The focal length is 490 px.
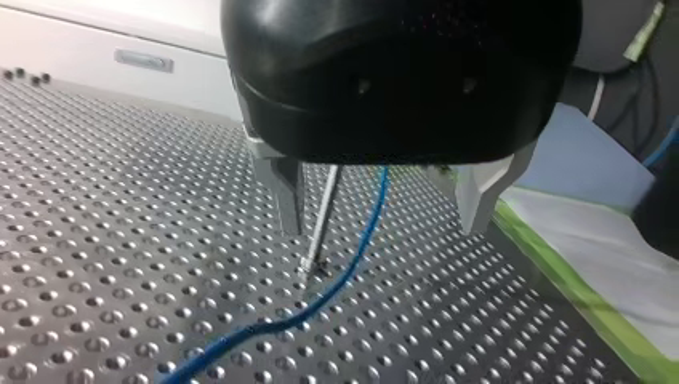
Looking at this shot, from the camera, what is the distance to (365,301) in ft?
0.95

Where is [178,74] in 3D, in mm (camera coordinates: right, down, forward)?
(-361, -288, 1057)

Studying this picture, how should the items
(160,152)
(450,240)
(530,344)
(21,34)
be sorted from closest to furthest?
(530,344) → (450,240) → (160,152) → (21,34)

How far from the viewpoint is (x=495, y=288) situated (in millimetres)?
353

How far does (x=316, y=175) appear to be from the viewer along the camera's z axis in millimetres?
505

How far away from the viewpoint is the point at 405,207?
1.571 feet

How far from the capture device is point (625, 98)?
3.598 ft

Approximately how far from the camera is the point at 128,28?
1028mm

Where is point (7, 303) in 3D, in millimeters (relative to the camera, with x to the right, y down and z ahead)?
(-148, 42, 213)

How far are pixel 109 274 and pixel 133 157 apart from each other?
196 mm

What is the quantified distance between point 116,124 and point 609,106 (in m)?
1.07

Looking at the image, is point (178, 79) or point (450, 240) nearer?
point (450, 240)

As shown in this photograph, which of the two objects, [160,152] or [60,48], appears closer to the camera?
[160,152]

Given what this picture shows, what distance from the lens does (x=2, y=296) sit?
215mm

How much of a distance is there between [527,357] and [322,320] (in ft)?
0.39

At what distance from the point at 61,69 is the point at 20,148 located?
0.77 m

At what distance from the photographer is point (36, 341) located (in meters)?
0.20

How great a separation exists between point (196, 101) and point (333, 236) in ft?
2.70

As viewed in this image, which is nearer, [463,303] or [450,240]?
[463,303]

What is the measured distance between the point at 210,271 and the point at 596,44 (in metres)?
1.14

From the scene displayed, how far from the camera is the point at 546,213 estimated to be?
23.70 inches

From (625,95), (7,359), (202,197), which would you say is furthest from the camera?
(625,95)

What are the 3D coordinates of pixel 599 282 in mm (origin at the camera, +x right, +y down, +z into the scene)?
(221, 65, 424)
